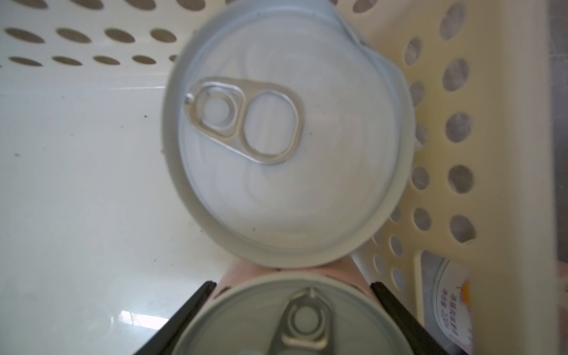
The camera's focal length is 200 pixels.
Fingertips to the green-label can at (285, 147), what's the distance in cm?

6.9 centimeters from the fingertips.

